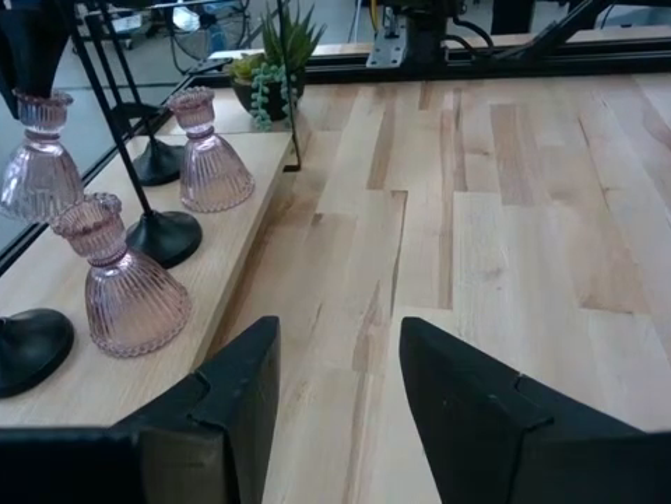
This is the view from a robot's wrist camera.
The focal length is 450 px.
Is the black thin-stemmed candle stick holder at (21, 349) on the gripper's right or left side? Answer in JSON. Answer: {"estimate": "left"}
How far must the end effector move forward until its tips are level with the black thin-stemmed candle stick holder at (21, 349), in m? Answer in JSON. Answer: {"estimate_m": 0.148}
